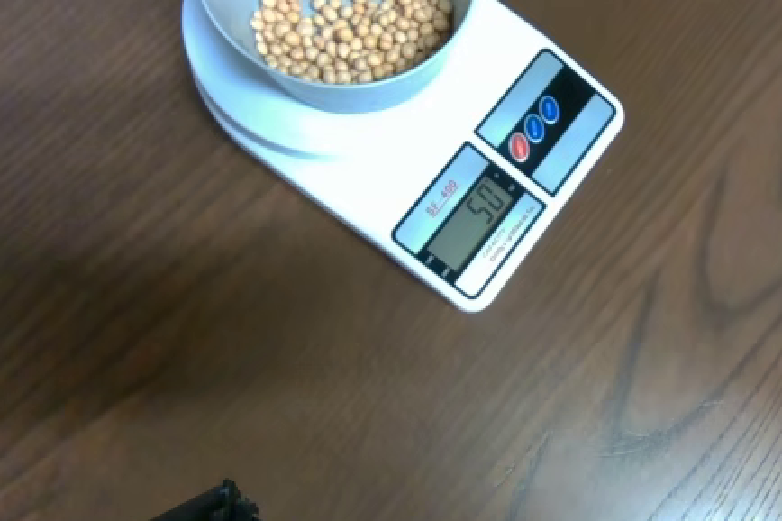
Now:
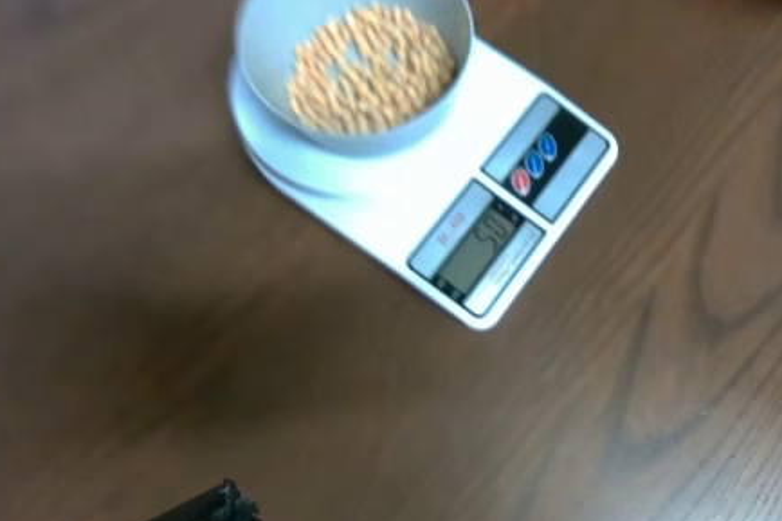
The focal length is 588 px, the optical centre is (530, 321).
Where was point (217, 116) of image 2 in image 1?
[163, 44]
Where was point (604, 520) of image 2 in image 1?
[602, 517]
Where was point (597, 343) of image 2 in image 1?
[597, 328]
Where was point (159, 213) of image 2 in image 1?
[94, 166]
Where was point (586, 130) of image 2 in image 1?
[591, 93]
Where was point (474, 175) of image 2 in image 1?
[468, 138]
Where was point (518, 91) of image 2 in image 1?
[518, 44]
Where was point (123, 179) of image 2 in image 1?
[47, 122]
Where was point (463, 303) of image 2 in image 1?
[454, 282]
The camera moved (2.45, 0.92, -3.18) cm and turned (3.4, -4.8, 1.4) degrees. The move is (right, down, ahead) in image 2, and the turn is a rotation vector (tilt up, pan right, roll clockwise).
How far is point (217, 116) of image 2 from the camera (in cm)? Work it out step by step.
Match in image 1: (163, 44)
Lens distortion: small
Without the rotation = (163, 44) rotated by (-3.4, 4.8, -1.4) degrees = (230, 105)
Parallax in x = 230 - 217 = 13 px
Pixels from centre = 230 - 530 = -300 px
Depth = (focal length * move right - pixels from centre * move ahead) / parallax = (588 * 2.45 - (-300) * (-3.18)) / 13 = (1440.6 - 954) / 13 = 486.6 / 13 = 37.4 cm
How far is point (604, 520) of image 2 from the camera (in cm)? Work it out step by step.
Match in image 1: (602, 517)
Lens distortion: small
Without the rotation = (602, 517) rotated by (-3.4, 4.8, -1.4) degrees = (660, 557)
Parallax in x = 660 - 604 = 56 px
Pixels from centre = 660 - 530 = 130 px
Depth = (focal length * move right - pixels from centre * move ahead) / parallax = (588 * 2.45 - 130 * (-3.18)) / 56 = (1440.6 - (-413.4)) / 56 = 1854 / 56 = 33.1 cm
